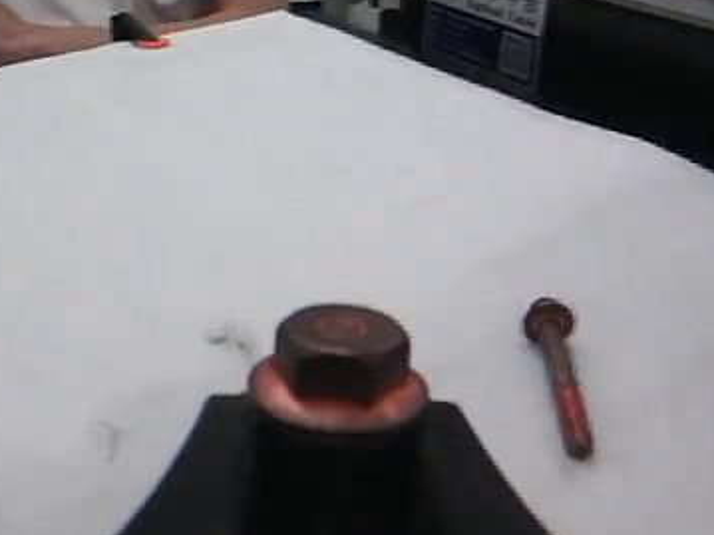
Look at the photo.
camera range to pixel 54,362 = 15 in
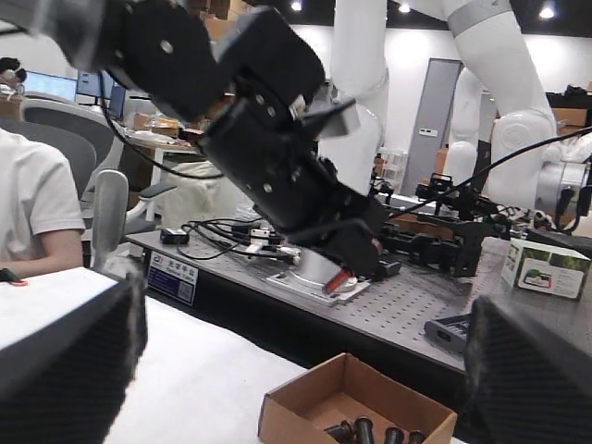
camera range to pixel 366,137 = 28 in
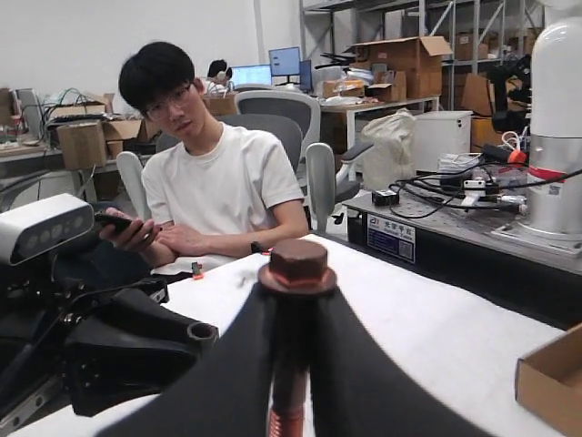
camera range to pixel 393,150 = 135 in
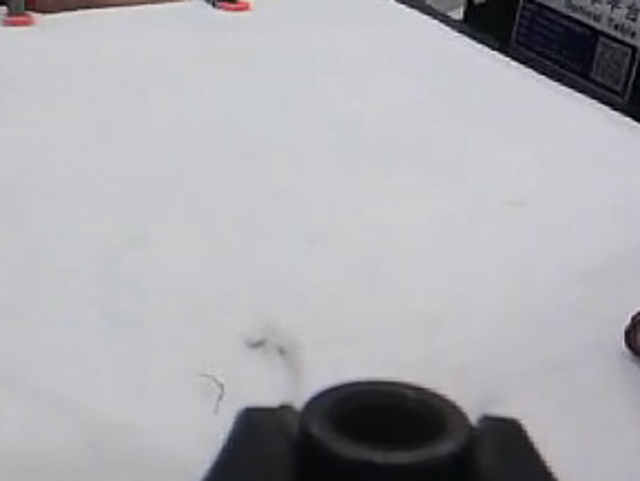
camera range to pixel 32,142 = 20 in
